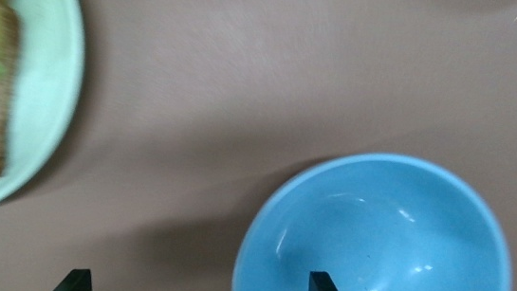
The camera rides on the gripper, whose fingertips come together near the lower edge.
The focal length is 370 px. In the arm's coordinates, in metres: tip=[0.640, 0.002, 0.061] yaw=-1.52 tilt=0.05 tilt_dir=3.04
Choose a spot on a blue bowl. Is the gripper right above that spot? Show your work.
Blue bowl: at (369, 265)
Where the gripper would land: (209, 225)
Offset right in the picture ≈ 0.096 m
Offset up in the picture ≈ -0.022 m
Picture right, in the arm's axes = (cos(yaw), sin(yaw)) = (cos(-1.52), sin(-1.52)) = (0.051, -0.999)
Picture up, in the arm's axes = (-sin(yaw), cos(yaw)) = (0.999, 0.051)
Move = offset right × picture right + offset up × picture up = 0.096 × (0.051, -0.999) + (-0.022) × (0.999, 0.051) = (-0.017, -0.097) m
New position = tip + move = (0.640, 0.002) + (-0.017, -0.097) = (0.623, -0.095) m
Length of the move = √((-0.017)² + (-0.097)²) = 0.098 m
Lined up (within 0.02 m)? 0.098 ≥ 0.02, so no
